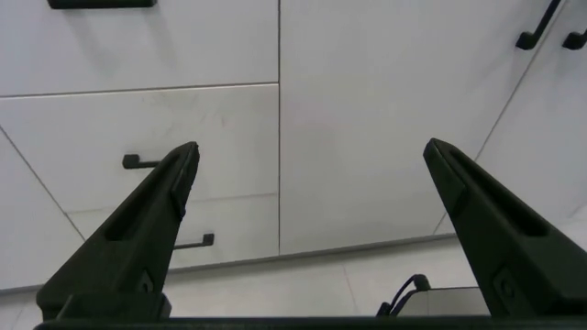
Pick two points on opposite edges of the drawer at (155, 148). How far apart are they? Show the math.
True size: about 37.2 cm
Opposite edges: (23, 156), (277, 142)
Size in the image = sqrt((277 - 23)^2 + (156 - 142)^2) = 254 px
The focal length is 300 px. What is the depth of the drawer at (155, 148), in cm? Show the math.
Distance = focal length * true size / size in the image = 300 * 37.2 / 254 = 43.9 cm
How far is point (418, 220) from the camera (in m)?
0.691
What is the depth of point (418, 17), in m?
0.390
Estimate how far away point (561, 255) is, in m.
0.080
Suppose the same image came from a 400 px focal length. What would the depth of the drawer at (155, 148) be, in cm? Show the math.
Distance = focal length * true size / size in the image = 400 * 37.2 / 254 = 58.6 cm
